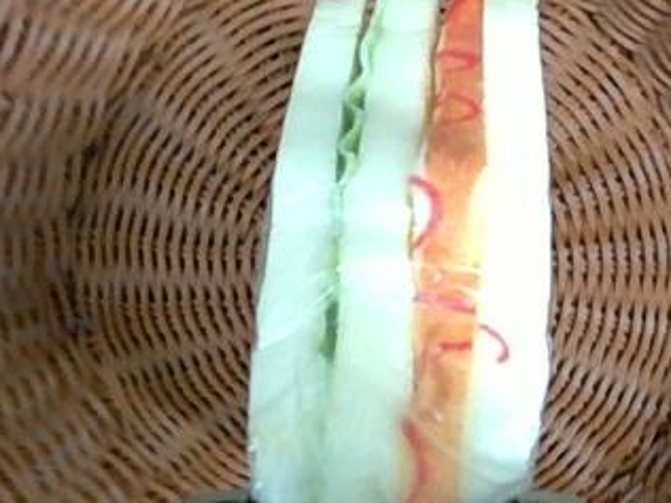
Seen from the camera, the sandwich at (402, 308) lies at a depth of 13.1 cm.
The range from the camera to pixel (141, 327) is 29.9 cm.
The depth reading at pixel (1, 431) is 28.4 cm.
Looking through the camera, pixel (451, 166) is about 14.2 cm away.
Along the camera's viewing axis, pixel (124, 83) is 28.7 cm out.
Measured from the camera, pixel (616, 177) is 26.3 cm away.
